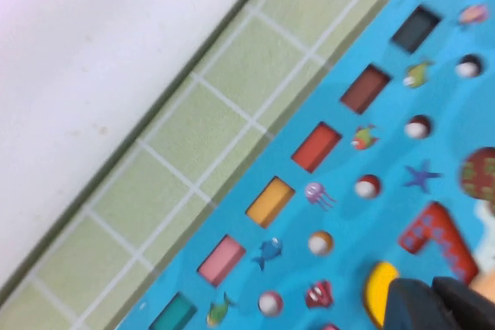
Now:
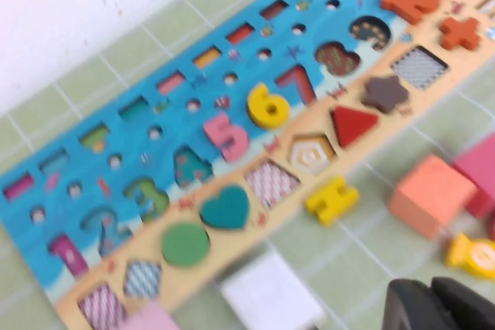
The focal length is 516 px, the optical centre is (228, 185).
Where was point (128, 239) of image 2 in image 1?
out of view
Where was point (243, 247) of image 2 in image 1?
out of view
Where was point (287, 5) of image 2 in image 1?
[387, 77]
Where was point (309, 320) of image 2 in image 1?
out of view
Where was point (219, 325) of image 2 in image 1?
out of view
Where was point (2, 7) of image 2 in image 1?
out of view
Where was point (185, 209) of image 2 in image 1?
out of view
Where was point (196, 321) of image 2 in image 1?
out of view
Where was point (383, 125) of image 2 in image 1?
out of view
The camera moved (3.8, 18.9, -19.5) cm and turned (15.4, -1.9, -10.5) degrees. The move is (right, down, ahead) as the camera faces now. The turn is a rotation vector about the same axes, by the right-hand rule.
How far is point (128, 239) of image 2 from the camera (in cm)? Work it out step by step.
In image 1: out of view, so can't triangulate
Depth ≈ 39.1 cm
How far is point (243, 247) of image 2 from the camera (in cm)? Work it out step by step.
In image 1: out of view, so can't triangulate
Depth ≈ 37.2 cm
